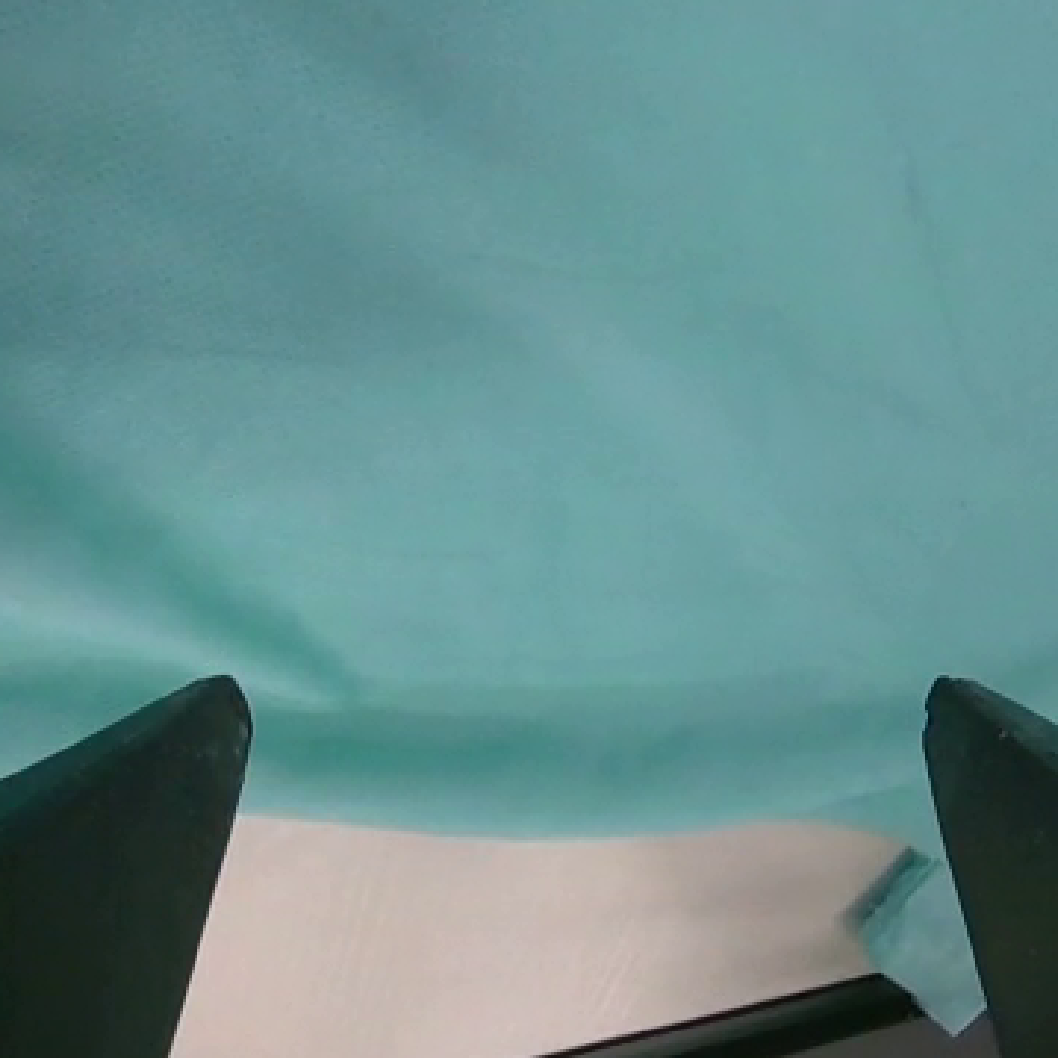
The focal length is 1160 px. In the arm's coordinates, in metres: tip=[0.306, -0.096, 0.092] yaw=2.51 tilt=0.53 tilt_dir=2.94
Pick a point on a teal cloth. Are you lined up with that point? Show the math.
Teal cloth: at (582, 313)
Spot straight below the gripper: (375, 419)
Gap right in the picture ≈ 0.040 m
Gap up in the picture ≈ 0.011 m
Picture right, in the arm's axes = (cos(yaw), sin(yaw)) = (cos(2.51), sin(2.51)) = (-0.807, 0.590)
Picture up, in the arm's axes = (-sin(yaw), cos(yaw)) = (-0.590, -0.807)
Move = gap right × picture right + gap up × picture up = 0.040 × (-0.807, 0.590) + 0.011 × (-0.590, -0.807) = (-0.039, 0.015) m
Target = tip + move = (0.306, -0.096) + (-0.039, 0.015) = (0.267, -0.081) m
Distance to move = √((-0.039)² + 0.015²) = 0.042 m
Lined up (within 0.02 m)? 0.042 ≥ 0.02, so no
